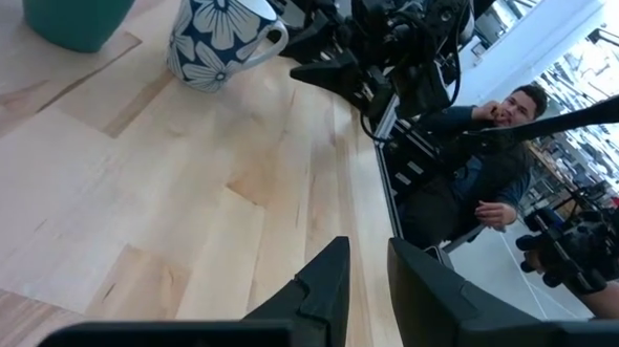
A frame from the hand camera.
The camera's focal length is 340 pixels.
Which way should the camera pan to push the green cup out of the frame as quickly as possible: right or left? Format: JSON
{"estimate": "right"}
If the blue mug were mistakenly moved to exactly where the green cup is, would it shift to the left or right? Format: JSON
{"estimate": "left"}
